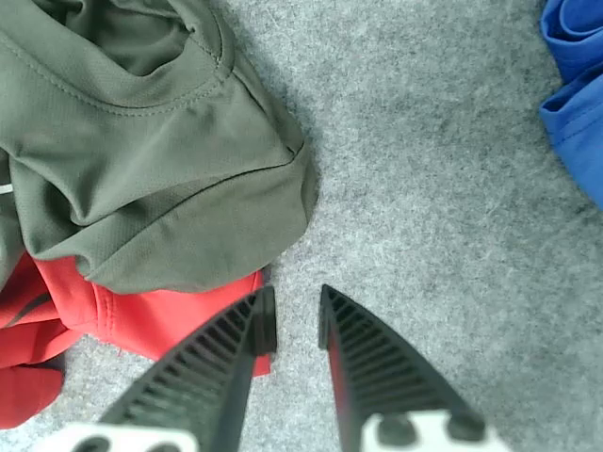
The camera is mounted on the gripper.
(1) The spot at (419, 49) closer than 4.2in to the lens?
[A] No [B] Yes
Solution: [A]
(2) Tell me how far into the scene the spot at (137, 263) sits, measured from the camera.
[A] 1.6in [B] 7.0in [C] 2.6in [D] 4.2in
Solution: [B]
(3) Determine the distance from the spot at (69, 320) to the spot at (177, 144).
[A] 5.6in [B] 3.7in
Solution: [B]
